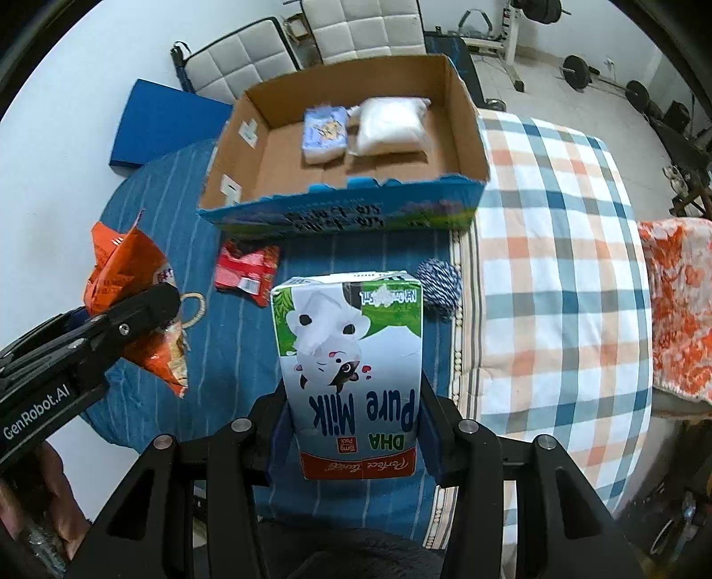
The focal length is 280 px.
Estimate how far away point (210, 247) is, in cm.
39.4
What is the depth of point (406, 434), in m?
0.093
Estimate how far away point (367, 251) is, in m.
0.338
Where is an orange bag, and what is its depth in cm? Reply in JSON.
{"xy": [133, 285], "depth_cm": 11.5}
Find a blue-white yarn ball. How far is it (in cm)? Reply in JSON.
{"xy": [438, 278], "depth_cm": 27.0}
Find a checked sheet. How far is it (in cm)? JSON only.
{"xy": [556, 249], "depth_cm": 27.9}
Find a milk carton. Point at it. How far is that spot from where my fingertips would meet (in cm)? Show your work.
Where the fingertips would meet: pixel (356, 377), depth ≈ 12.9 cm
Milk carton: pixel (351, 356), depth ≈ 8.7 cm
Ahead = object depth − fingertip depth = 8.7 − 12.9 = -4.2 cm
Right of the fingertips ≈ -0.2 cm
Down from the fingertips ≈ -1.9 cm
Distance = √(ahead² + right² + down²) = √((-4.2)² + (-0.2)² + (-1.9)²) = 4.6 cm
